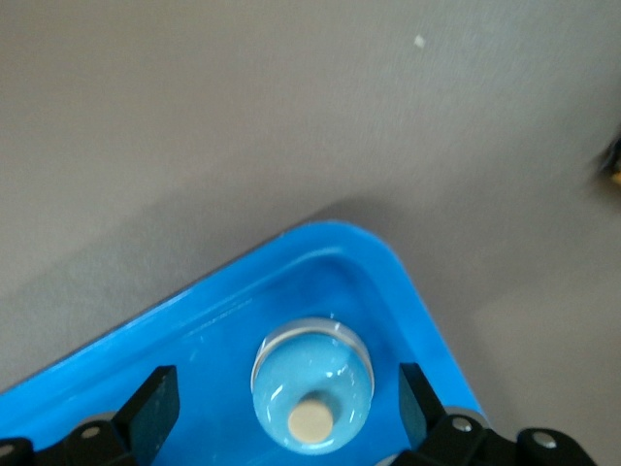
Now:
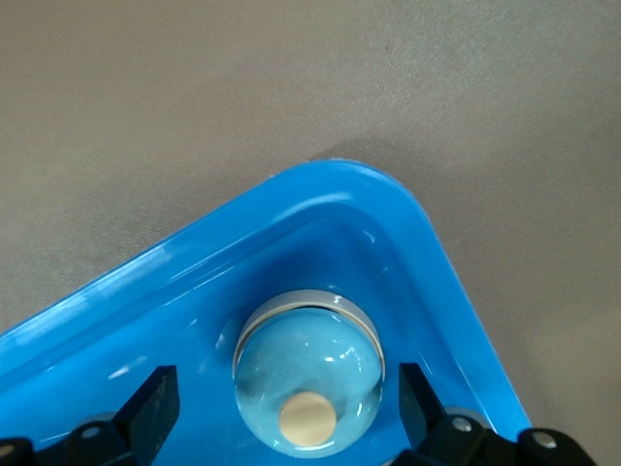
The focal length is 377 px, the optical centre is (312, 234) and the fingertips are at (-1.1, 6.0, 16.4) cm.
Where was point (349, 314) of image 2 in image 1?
[344, 336]
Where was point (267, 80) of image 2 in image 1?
[279, 154]
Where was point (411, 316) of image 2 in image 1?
[393, 337]
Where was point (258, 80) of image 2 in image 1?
[272, 154]
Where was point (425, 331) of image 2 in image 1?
[401, 346]
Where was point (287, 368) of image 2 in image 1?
[295, 382]
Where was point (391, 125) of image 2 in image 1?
[375, 187]
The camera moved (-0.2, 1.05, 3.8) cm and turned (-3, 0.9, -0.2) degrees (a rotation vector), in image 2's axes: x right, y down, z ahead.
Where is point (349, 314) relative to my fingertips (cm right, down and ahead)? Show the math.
In image 1: (344, 336)
Lens distortion: small
Without the rotation = (344, 336) rotated by (3, -0.9, 0.2) degrees = (337, 315)
Disparity in x = 337 − 349 = -12 px
Pixels from centre = 337 − 312 = 25 px
Depth = (focal length × move right − pixels from centre × move ahead) ÷ disparity = (377 × (-0.2) − 25 × 3.8) ÷ (-12) = (-75.4 − 95) ÷ (-12) = -170.4 ÷ (-12) = 14.2 cm
Right of the camera = (x − centre x) × depth ÷ focal length = (349 − 312) × 14.2 ÷ 377 = 1.4 cm
Down from the camera = (y − centre y) × depth ÷ focal length = (314 − 234) × 14.2 ÷ 377 = 3.0 cm
From the fingertips = (right, down, depth) − fingertips = (1.4, 3.0, 14.2) − (-1.1, 6.0, 16.4) = (2.5, -3.0, -2.2) cm
Would the fingertips close on that exact spot? no
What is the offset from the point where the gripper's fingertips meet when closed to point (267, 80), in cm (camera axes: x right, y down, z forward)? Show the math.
In image 1: (279, 154)
Lens distortion: small
Without the rotation = (279, 154) rotated by (3, -0.9, 0.2) degrees = (273, 133)
Disparity in y = 133 − 80 = 53 px
Pixels from centre = 133 − 234 = -101 px
Depth = (focal length × move down − pixels from centre × move ahead) ÷ disparity = (377 × 1.05 − (-101) × 3.8) ÷ 53 = (395.85 − (-383.8)) ÷ 53 = 779.65 ÷ 53 = 14.7 cm
Right of the camera = (x − centre x) × depth ÷ focal length = (267 − 312) × 14.7 ÷ 377 = -1.8 cm
Down from the camera = (y − centre y) × depth ÷ focal length = (80 − 234) × 14.7 ÷ 377 = -6.0 cm
From the fingertips = (right, down, depth) − fingertips = (-1.8, -6.0, 14.7) − (-1.1, 6.0, 16.4) = (-0.7, -12.0, -1.7) cm
Would the fingertips close on that exact spot? no
